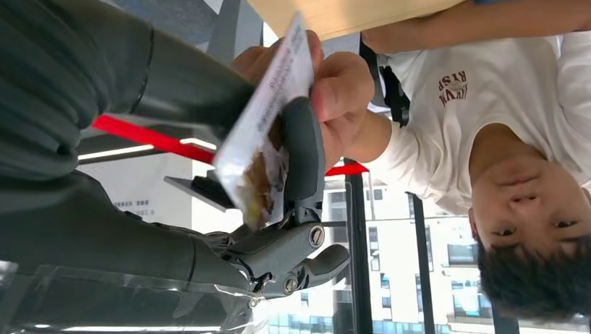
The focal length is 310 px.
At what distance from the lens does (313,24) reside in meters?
0.54

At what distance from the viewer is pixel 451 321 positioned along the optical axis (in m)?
2.96

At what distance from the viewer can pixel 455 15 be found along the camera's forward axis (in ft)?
1.65

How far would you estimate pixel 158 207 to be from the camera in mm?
2614

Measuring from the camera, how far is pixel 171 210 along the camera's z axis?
2583 mm
